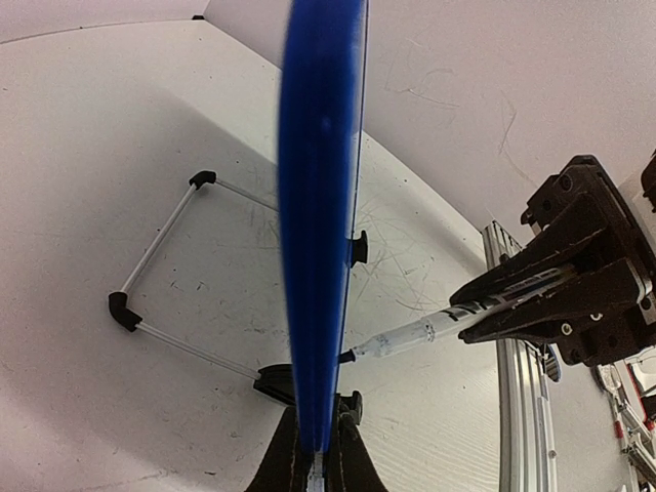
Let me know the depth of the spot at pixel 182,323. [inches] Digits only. 8.0
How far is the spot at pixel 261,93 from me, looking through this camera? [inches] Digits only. 19.0
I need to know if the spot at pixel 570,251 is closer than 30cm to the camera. yes
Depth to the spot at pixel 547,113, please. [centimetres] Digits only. 51.0
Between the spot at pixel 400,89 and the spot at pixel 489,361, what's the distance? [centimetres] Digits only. 47.4
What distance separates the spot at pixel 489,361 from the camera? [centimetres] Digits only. 36.6
